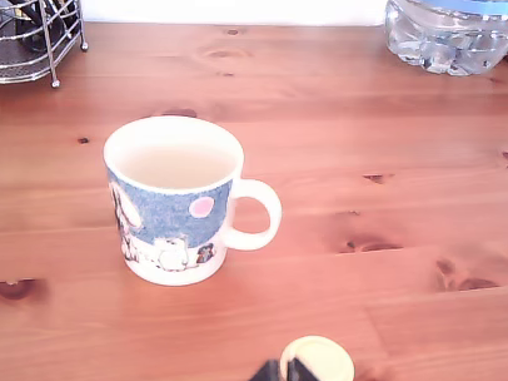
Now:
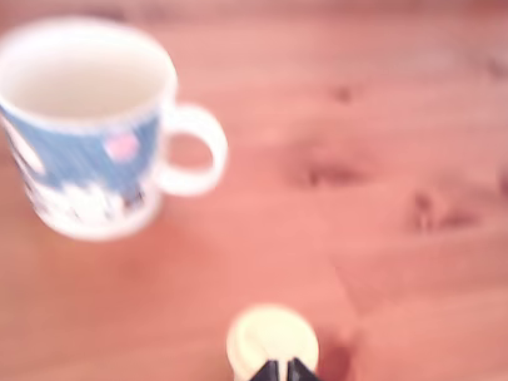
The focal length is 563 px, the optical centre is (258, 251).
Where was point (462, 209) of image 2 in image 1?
[480, 274]
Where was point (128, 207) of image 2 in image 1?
[200, 257]
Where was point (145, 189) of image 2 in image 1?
[215, 244]
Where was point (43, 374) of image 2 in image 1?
out of view
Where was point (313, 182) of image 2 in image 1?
[350, 247]
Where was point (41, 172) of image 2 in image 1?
[139, 226]
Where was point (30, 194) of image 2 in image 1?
[126, 248]
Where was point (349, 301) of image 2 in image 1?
[381, 344]
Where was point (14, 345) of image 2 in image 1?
[107, 363]
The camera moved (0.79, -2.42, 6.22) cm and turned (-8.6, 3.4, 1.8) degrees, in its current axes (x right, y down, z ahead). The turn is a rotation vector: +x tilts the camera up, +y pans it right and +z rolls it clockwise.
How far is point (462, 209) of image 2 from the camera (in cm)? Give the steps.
In image 1: (480, 274)
Lens distortion: small
Without the rotation = (480, 274) rotated by (8.6, -3.4, -1.8) degrees = (443, 183)
Shift in y = 183 - 209 = -26 px
Pixels from centre = 183 - 251 = -68 px
Depth = (focal length × move down - pixels from centre × move ahead) / shift = (563 × (-2.42) - (-68) × 6.22) / (-26) = (-1362.46 - (-422.96)) / (-26) = -939.5 / (-26) = 36.1 cm
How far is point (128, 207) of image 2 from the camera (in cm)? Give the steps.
In image 1: (200, 257)
Lens distortion: small
Without the rotation = (200, 257) rotated by (8.6, -3.4, -1.8) degrees = (164, 174)
Shift in x = 164 - 128 = 36 px
Pixels from centre = 164 - 258 = -94 px
Depth = (focal length × move right - pixels from centre × move ahead) / shift = (563 × 0.79 - (-94) × 6.22) / 36 = (444.77 - (-584.68)) / 36 = 1029.45 / 36 = 28.6 cm
